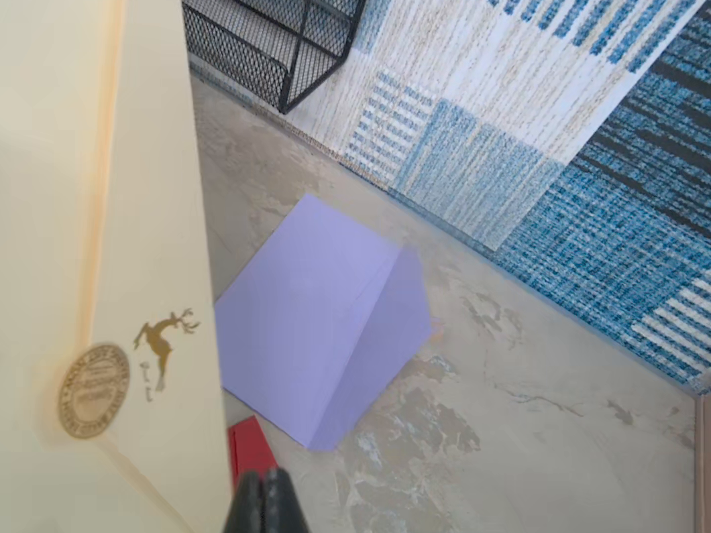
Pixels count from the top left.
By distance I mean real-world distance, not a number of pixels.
straight-line distance the point at (683, 340) to the point at (578, 297)	9.2 centimetres
farther one between the point at (70, 407) and the point at (418, 116)	the point at (418, 116)
more distant of the point at (578, 297) / the point at (561, 395)	the point at (578, 297)
estimated depth of the point at (683, 340)	51.7 centimetres
estimated depth of the point at (247, 523)	7.8 centimetres
range to the point at (404, 211)	51.6 centimetres
Euclidean the point at (70, 407)–the point at (404, 211)	43.3 centimetres
